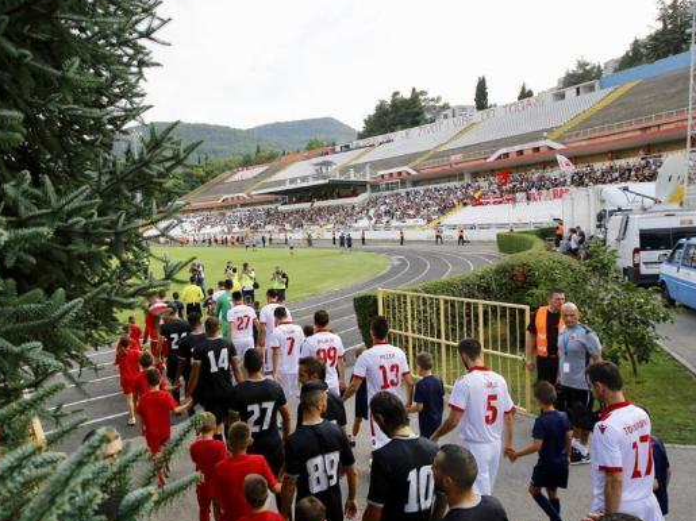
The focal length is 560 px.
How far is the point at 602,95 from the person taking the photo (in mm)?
77156

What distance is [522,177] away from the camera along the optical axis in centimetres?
6136

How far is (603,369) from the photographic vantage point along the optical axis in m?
4.82

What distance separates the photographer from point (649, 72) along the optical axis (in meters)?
77.6

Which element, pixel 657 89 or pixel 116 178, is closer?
pixel 116 178

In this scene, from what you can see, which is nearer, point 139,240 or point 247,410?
point 139,240

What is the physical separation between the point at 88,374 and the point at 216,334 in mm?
8017

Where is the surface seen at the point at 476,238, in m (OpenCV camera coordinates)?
(10.65, -1.88, 48.85)

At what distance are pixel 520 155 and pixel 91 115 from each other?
216 ft

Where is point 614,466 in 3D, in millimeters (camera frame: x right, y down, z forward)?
(1981, 1553, 4455)

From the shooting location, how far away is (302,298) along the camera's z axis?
23291 millimetres

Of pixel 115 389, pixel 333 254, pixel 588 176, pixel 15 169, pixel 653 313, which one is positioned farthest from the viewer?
pixel 588 176

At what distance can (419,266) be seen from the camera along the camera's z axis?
33109mm

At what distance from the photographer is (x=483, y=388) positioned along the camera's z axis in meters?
5.63

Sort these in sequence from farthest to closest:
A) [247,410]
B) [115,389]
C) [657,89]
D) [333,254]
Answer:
[657,89], [333,254], [115,389], [247,410]

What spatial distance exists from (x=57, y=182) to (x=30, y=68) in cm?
103

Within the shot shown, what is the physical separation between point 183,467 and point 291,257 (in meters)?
34.9

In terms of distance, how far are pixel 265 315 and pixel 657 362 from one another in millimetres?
7982

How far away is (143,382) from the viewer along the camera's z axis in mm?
8087

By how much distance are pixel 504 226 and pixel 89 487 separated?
1909 inches

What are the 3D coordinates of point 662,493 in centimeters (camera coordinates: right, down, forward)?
(264, 198, 506)

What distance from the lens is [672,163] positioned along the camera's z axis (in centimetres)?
3501

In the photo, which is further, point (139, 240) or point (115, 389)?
point (115, 389)
